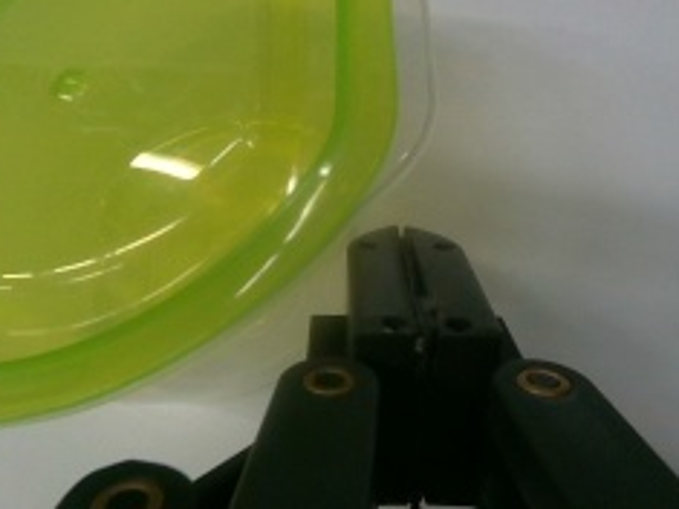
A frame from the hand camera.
The range offset of point x=79, y=10 beyond point x=622, y=319 is 68 mm.
Relative to the camera, the lid at x=88, y=154 sits at a depth of 169 mm.
Looking at point x=65, y=39 and point x=221, y=354, the one further back is point x=65, y=39.
Point x=654, y=290 lies at roughly 121 mm from the camera.
The range from the camera to point x=674, y=417 is 111 mm.
